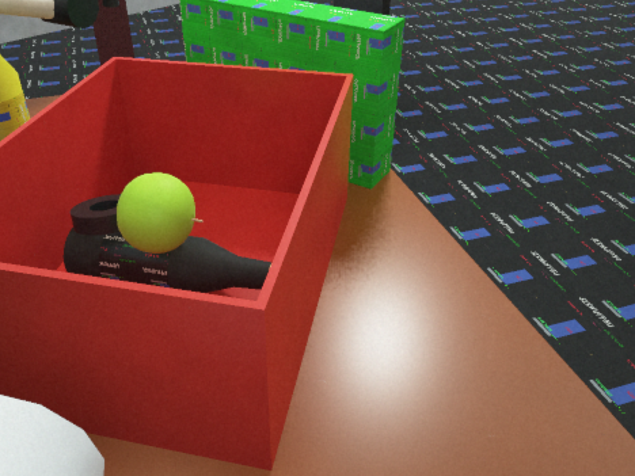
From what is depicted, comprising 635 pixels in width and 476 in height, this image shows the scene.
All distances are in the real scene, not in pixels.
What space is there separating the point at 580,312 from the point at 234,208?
143.2 centimetres

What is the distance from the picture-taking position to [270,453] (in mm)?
464

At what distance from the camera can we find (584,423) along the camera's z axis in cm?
52.1

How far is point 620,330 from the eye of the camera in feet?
5.915

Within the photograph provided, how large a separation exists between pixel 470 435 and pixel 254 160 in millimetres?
429

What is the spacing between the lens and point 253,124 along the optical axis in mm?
746

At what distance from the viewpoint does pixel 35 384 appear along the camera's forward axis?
473 millimetres

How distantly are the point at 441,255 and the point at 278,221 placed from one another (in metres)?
0.198

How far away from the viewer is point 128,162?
0.796 metres

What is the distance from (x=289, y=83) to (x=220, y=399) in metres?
0.403

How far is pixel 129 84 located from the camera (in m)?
0.746

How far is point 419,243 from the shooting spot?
0.718 metres

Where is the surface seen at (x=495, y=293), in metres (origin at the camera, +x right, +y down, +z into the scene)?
(0.187, 0.058, 0.650)

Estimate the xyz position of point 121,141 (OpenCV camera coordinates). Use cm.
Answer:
(-25.4, -12.5, 77.0)

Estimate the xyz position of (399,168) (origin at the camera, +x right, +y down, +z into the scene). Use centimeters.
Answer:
(34.0, -29.0, 253.5)

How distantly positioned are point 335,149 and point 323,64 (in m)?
0.181

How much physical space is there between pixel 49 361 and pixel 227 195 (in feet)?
1.240

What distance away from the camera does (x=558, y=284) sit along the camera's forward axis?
1.962 meters
